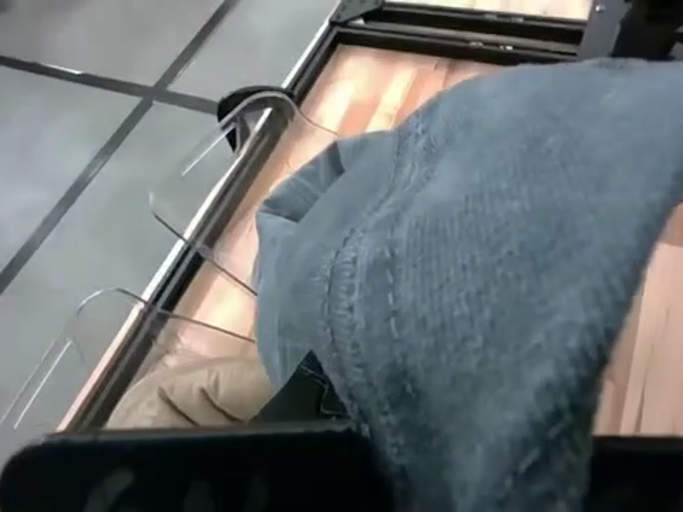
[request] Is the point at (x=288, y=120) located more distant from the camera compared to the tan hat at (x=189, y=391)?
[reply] Yes.
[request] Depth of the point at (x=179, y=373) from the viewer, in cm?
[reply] 33.4 centimeters.
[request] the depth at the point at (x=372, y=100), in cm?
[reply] 57.6 centimeters.
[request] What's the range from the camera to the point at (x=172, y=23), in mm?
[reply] 2348 millimeters.
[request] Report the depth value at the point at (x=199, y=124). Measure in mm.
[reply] 1913 millimeters.
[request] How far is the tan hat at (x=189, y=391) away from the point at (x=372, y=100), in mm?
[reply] 415 millimeters.
